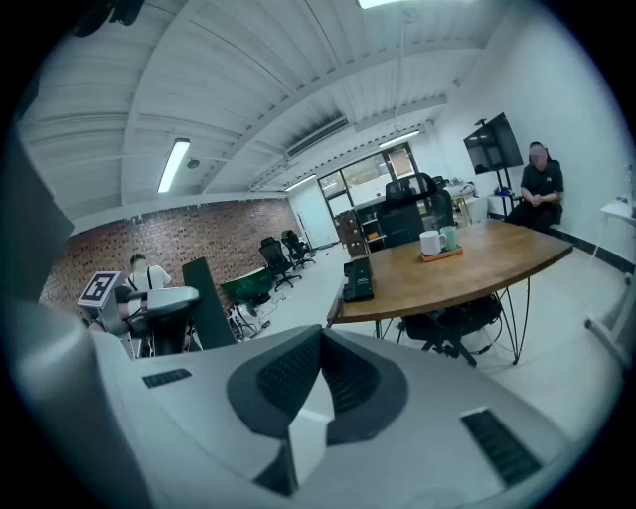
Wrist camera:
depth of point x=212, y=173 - 2439 mm.
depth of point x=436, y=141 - 2751 mm.
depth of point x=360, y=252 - 2306 mm.
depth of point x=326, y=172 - 4365 mm.
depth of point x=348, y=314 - 453 mm.
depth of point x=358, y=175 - 4243 mm.
